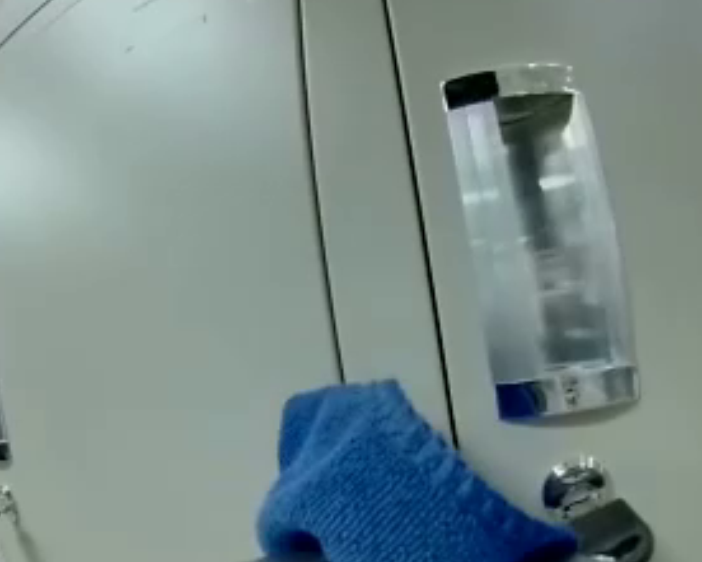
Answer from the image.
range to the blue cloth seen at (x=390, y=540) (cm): 7.0
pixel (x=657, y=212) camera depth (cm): 9.2
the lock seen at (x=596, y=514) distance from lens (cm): 8.3
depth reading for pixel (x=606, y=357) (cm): 9.1
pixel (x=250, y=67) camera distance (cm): 14.0
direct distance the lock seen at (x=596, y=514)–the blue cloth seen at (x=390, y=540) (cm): 6.6
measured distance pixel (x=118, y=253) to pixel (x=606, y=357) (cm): 17.9
